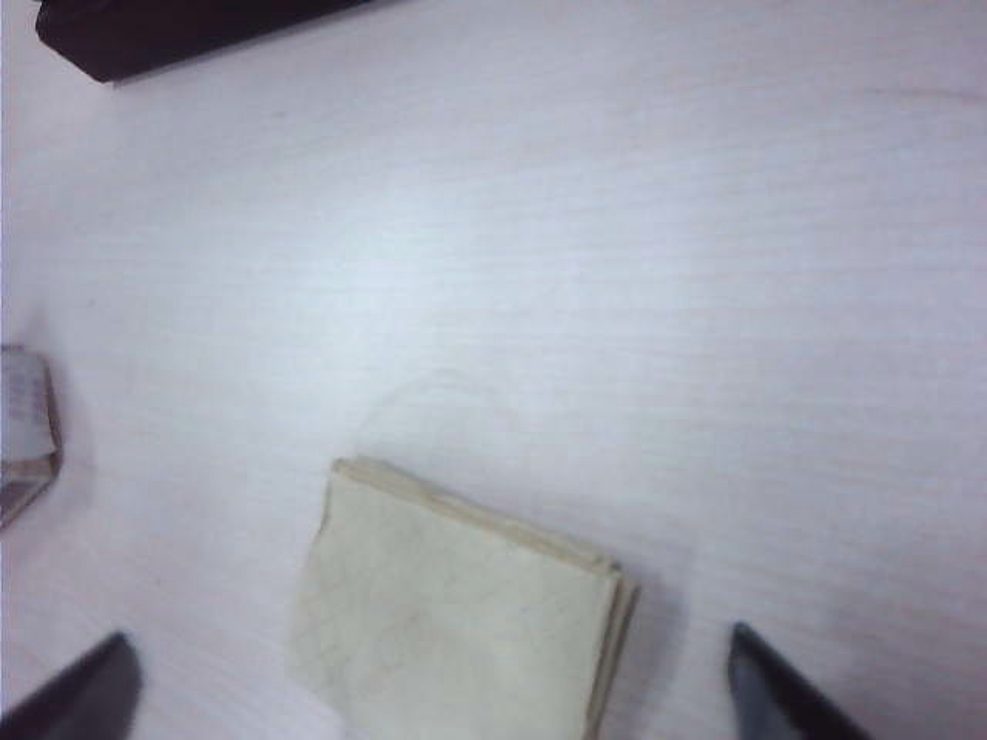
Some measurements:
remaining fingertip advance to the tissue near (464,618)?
0.029 meters
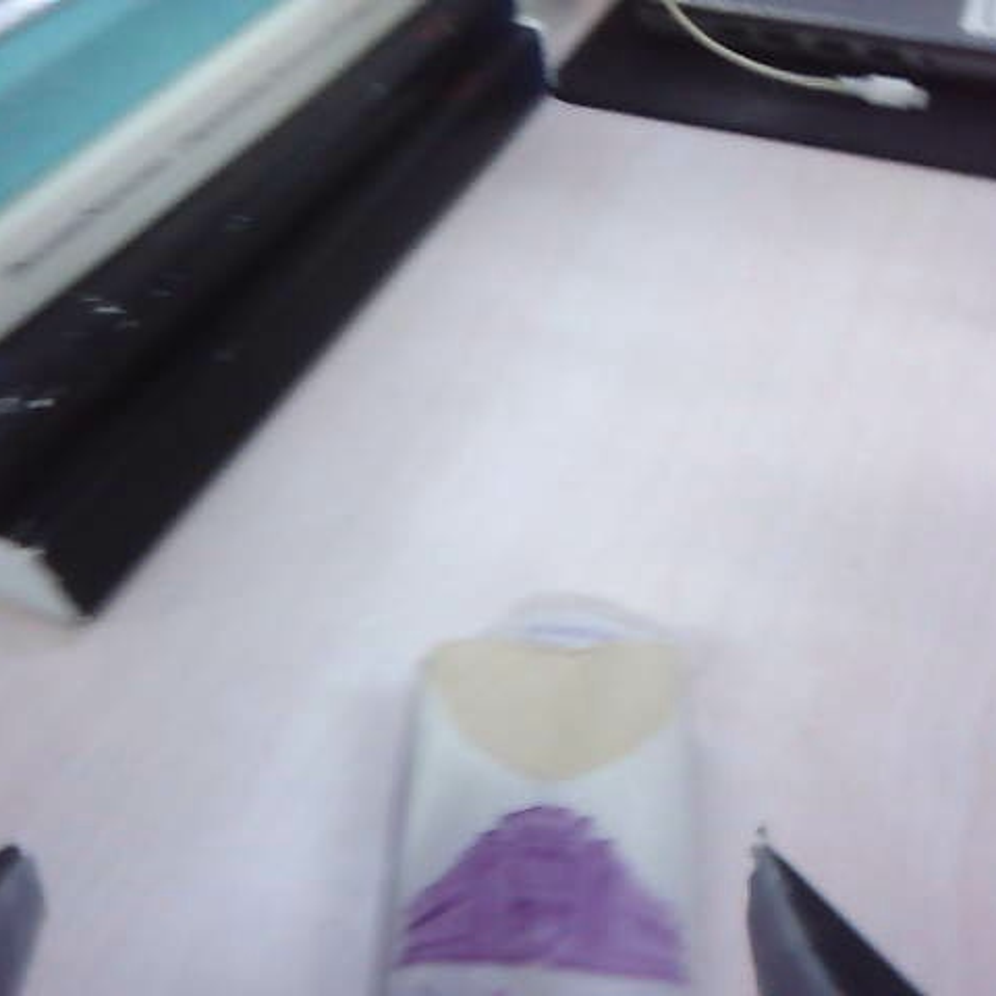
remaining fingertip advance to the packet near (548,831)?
0.051 meters
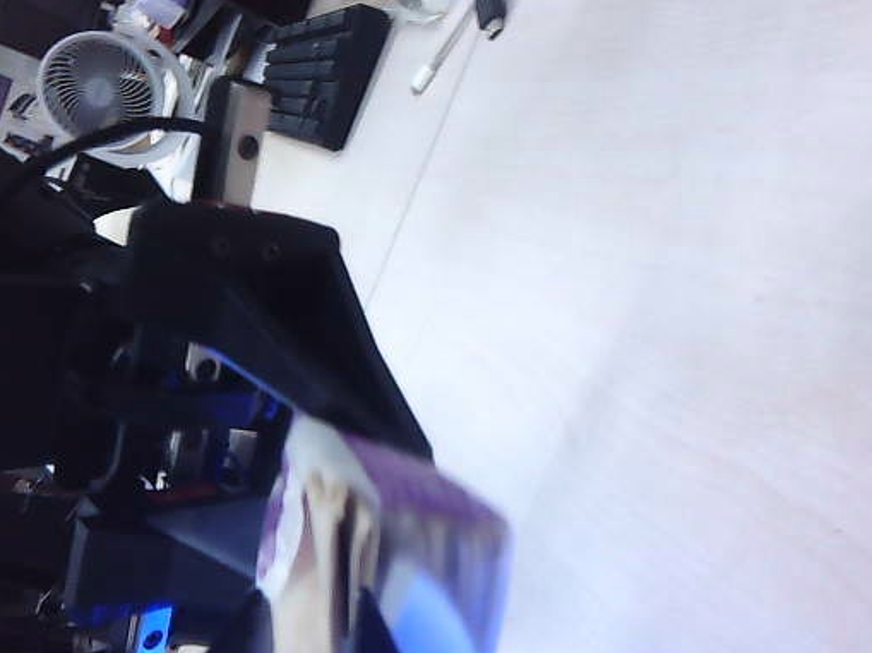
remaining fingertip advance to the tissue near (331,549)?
0.012 meters
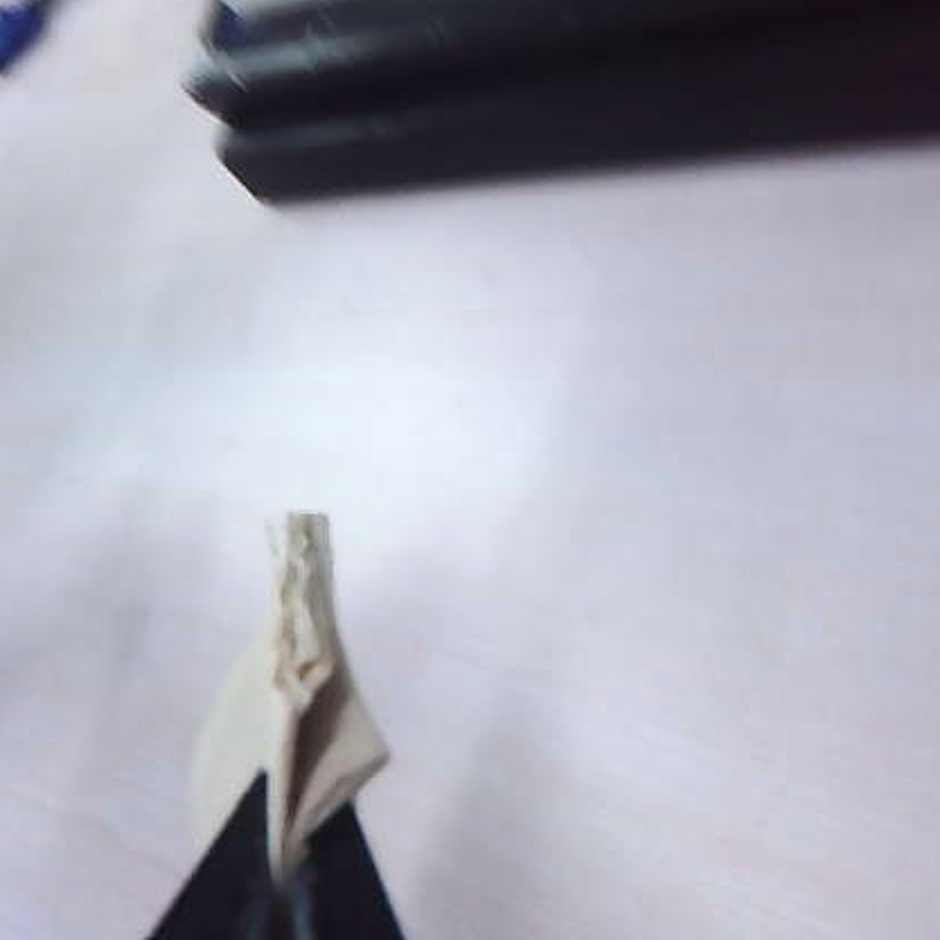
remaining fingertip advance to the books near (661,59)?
0.177 meters
